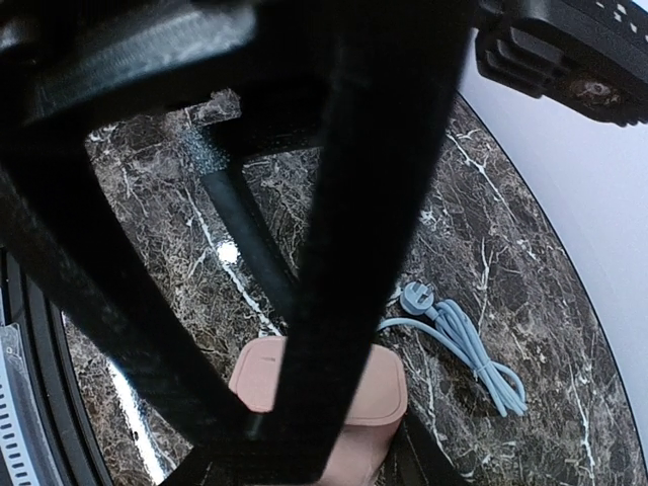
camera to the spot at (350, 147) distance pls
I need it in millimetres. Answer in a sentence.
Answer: The estimated depth of the spot at (350, 147) from the camera is 31 millimetres.
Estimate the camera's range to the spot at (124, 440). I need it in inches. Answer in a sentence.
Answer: The distance between the lens and the spot at (124, 440) is 10.5 inches.
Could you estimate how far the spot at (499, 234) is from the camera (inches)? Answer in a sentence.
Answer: In camera coordinates, the spot at (499, 234) has a depth of 18.3 inches.
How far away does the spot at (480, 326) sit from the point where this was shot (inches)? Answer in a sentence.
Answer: Looking through the camera, the spot at (480, 326) is about 15.6 inches away.
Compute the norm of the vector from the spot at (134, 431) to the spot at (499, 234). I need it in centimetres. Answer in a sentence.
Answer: Going straight from the spot at (134, 431) to the spot at (499, 234) covers 52.8 centimetres.
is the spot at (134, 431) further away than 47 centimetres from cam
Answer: no
